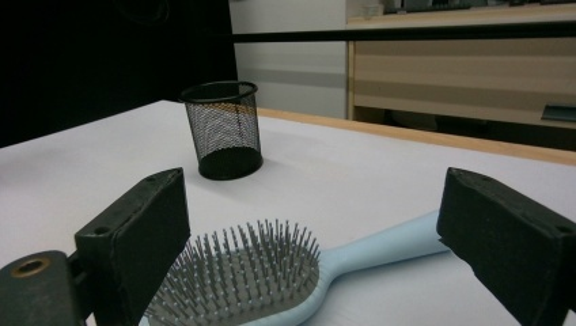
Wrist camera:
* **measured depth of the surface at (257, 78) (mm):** 1807
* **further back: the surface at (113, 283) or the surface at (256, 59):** surface at (256, 59)
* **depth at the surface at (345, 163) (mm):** 365
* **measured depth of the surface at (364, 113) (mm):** 1713
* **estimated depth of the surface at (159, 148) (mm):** 452
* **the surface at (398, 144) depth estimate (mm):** 403
